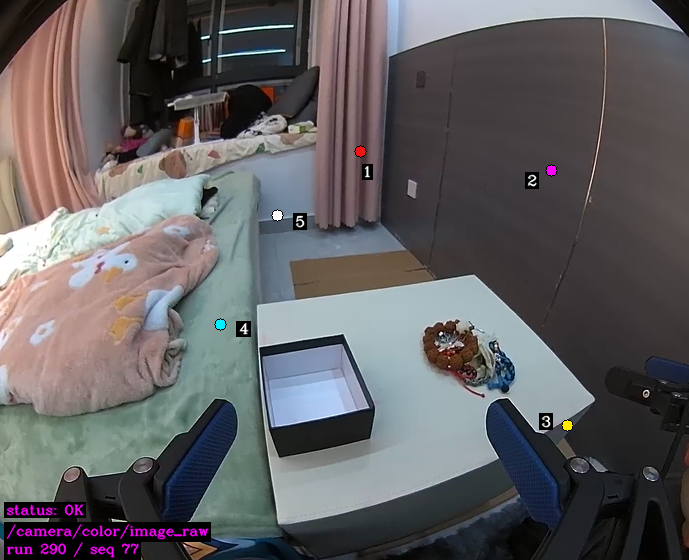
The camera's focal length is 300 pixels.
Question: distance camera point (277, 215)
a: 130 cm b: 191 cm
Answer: b: 191 cm

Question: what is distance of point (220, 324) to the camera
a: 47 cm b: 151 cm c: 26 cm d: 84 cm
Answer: a: 47 cm

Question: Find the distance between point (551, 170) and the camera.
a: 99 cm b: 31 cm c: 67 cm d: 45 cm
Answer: c: 67 cm

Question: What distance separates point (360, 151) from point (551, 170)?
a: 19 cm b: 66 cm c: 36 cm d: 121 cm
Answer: d: 121 cm

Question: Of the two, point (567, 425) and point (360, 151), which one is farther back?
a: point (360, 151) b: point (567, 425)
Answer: a: point (360, 151)

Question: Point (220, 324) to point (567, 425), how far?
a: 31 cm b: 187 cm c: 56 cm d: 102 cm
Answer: c: 56 cm

